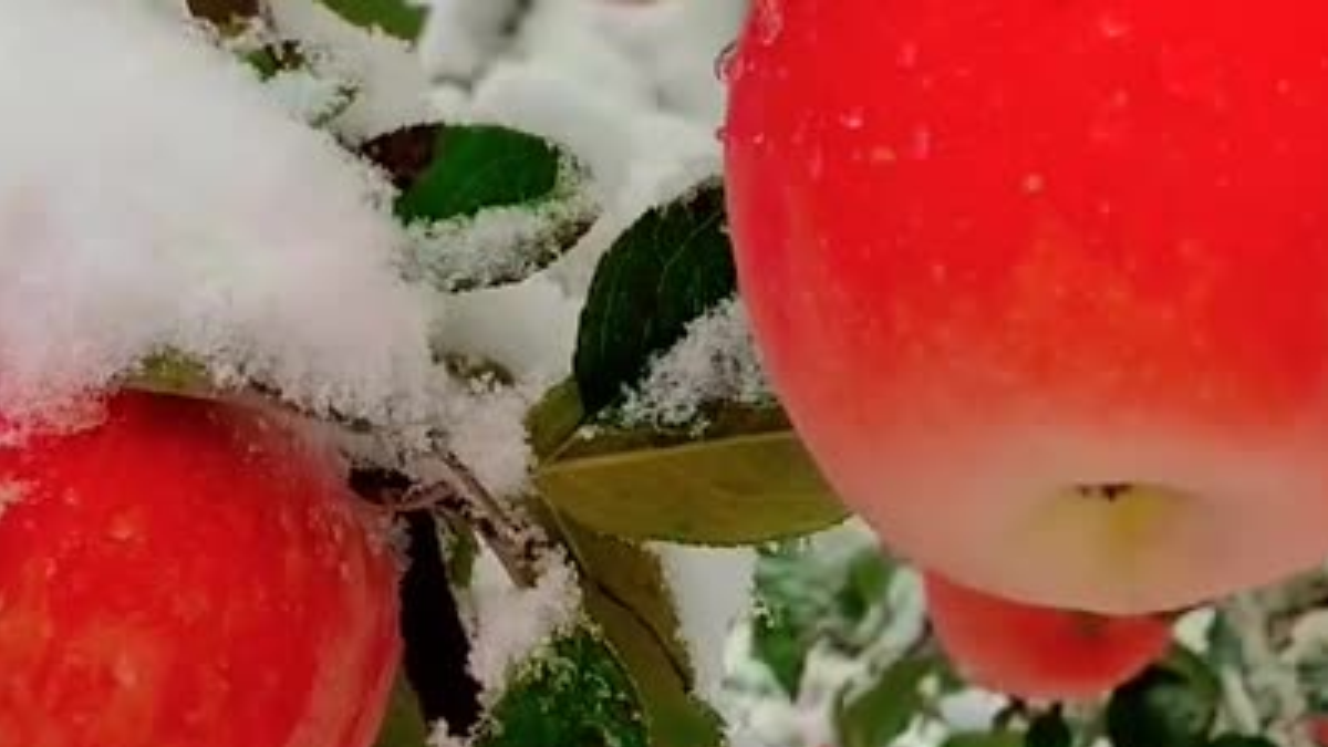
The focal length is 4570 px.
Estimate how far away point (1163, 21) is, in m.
0.795
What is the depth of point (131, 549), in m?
0.877
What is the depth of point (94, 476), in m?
0.879
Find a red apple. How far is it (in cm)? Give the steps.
Location: (1040, 645)
Edges: (931, 622), (1157, 659)
Span in pixels = √((1157 − 931)² + (659 − 622)²) = 229 px
Physical span ≈ 6.5 cm
Depth = focal length × physical span / span in pixels = 4570 × 6.5 / 229 = 129.7 cm
